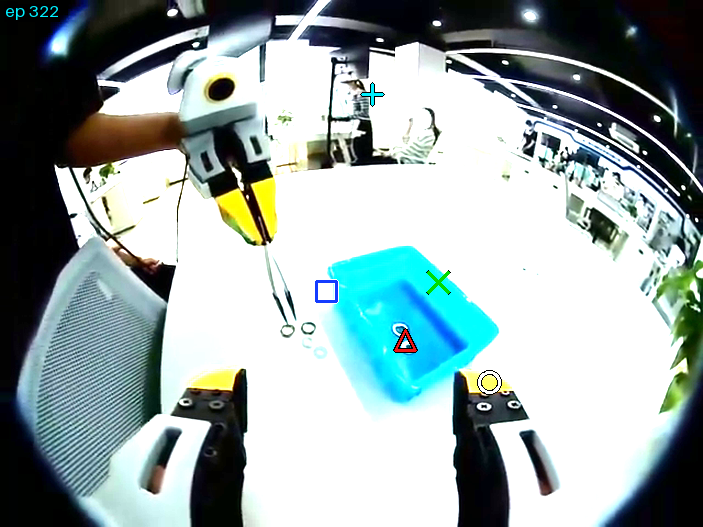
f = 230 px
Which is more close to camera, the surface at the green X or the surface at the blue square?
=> In the depth comparison of the surface at the green X and the surface at the blue square, the closer one is the surface at the green X.
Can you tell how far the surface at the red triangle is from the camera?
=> The surface at the red triangle lies at roughly 24.4 cm from the camera.
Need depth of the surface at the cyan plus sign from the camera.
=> Seen from the camera, the surface at the cyan plus sign lies at a depth of 342.0 cm.
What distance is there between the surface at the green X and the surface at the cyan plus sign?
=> The Euclidean distance from the surface at the green X to the surface at the cyan plus sign measures 453.3 cm.
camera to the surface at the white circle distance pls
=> In camera coordinates, the surface at the white circle has a depth of 11.4 cm.
